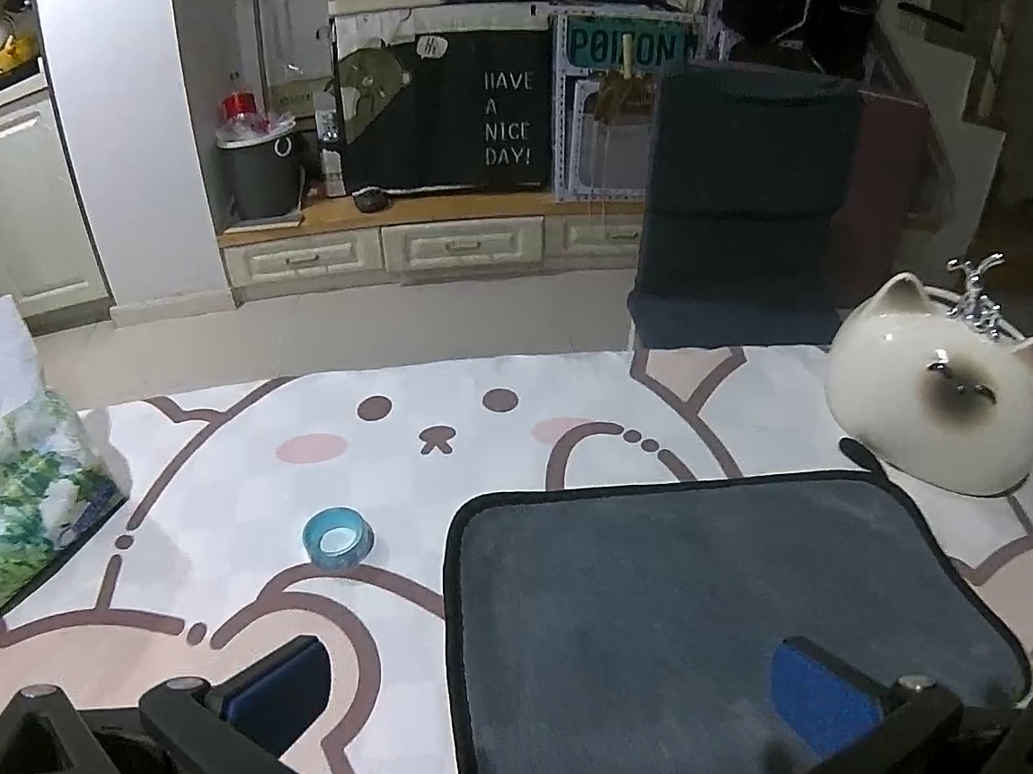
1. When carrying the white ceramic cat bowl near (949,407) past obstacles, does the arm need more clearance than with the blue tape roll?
yes
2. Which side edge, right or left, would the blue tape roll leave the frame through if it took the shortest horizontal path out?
left
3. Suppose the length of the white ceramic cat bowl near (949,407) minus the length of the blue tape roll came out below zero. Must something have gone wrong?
yes
